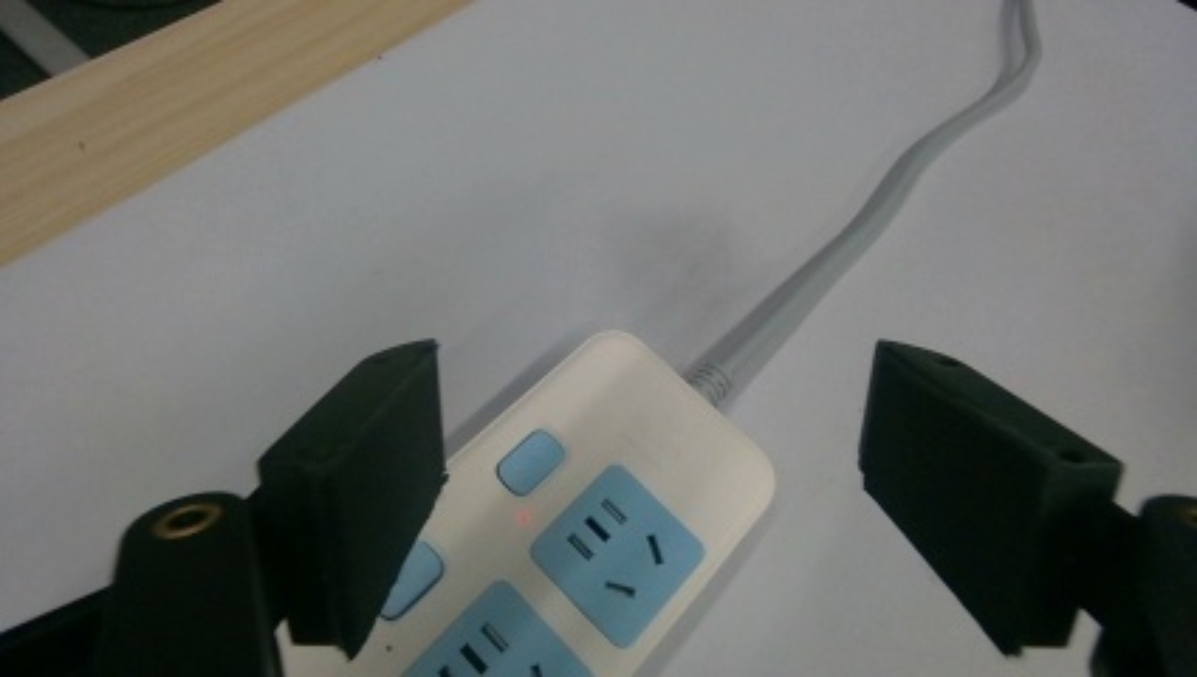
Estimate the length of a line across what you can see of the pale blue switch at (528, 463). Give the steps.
True span ≈ 1.8 cm
Opposite edges: (506, 486), (554, 438)
Apparent span = √((554 − 506)² + (486 − 438)²) = 68 px
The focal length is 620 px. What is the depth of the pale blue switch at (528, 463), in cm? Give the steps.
Distance = focal length × true span ÷ apparent span = 620 × 1.8 ÷ 68 = 16.4 cm
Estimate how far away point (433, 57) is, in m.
0.267
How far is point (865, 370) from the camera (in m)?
0.229
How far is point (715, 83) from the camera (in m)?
0.285
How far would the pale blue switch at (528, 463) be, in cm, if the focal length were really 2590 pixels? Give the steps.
Distance = focal length × true span ÷ apparent span = 2590 × 1.8 ÷ 68 = 68.6 cm
